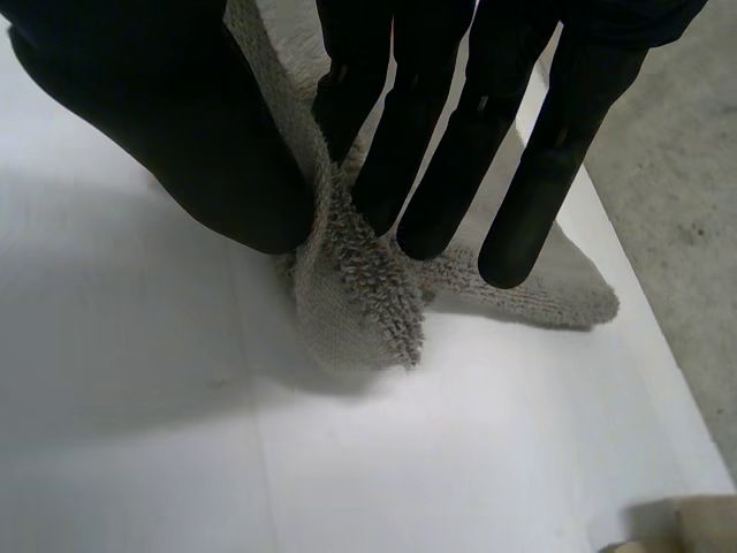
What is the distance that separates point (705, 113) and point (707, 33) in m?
0.091

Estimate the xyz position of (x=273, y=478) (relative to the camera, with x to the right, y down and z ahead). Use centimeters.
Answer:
(-2.7, 6.0, 13.2)

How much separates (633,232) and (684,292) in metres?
0.088

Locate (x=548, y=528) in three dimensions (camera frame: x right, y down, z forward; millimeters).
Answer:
(81, 113, 198)

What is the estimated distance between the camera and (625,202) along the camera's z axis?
55.4 centimetres

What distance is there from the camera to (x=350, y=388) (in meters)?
0.162

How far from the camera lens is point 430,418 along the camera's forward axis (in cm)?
18.1

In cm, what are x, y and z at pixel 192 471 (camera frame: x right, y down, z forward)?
(-4.6, 5.3, 12.1)

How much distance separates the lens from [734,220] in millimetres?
478

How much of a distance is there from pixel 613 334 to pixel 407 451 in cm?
27.5

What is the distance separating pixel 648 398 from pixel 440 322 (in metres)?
0.259

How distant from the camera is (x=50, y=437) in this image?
0.107m

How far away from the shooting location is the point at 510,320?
25.5 cm

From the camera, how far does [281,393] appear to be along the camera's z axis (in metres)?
0.145

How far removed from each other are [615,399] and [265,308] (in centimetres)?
27.0

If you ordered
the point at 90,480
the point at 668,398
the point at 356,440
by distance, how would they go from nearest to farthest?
the point at 90,480
the point at 356,440
the point at 668,398

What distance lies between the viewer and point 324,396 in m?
0.154

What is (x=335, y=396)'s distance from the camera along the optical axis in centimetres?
15.7

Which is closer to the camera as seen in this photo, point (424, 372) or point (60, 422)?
point (60, 422)

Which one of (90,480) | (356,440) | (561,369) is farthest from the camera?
(561,369)

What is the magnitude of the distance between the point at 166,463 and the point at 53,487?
0.025 meters

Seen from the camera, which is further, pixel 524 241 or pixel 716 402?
pixel 716 402

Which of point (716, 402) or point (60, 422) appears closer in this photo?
point (60, 422)
